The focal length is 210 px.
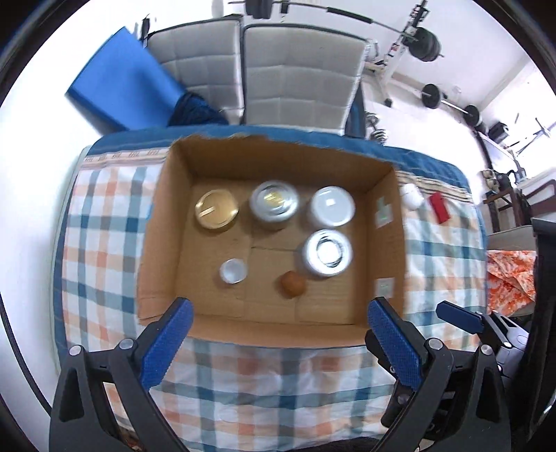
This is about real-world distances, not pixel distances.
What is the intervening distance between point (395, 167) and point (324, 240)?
0.522 ft

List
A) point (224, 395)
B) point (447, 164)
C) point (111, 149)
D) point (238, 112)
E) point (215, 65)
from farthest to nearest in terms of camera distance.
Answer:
1. point (238, 112)
2. point (215, 65)
3. point (447, 164)
4. point (111, 149)
5. point (224, 395)

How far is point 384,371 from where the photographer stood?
11.92 inches

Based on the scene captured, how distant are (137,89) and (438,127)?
7.720 feet

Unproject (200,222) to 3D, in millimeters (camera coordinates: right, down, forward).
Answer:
(-119, -20, 310)

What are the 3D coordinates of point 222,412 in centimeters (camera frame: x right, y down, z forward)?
(-9.7, 30.5, 26.7)

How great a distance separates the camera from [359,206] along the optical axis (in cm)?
36.5

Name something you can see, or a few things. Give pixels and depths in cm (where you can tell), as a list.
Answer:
- checked cloth (243, 376): 28.9 cm
- white-lidded jar (333, 206): 31.8 cm
- small white cup (233, 271): 28.4 cm
- orange patterned cloth (507, 278)
- red block (440, 207): 37.8 cm
- round tin (326, 252): 31.3 cm

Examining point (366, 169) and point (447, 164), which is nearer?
point (366, 169)

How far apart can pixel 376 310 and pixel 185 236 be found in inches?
12.33

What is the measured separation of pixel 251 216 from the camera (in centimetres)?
34.7

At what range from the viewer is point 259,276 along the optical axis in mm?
328

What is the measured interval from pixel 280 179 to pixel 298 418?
423mm

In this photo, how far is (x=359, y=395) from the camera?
291 mm

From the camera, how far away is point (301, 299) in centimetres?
32.4

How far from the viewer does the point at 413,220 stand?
1.235ft

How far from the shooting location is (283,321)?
314 mm

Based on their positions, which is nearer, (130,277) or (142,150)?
(130,277)
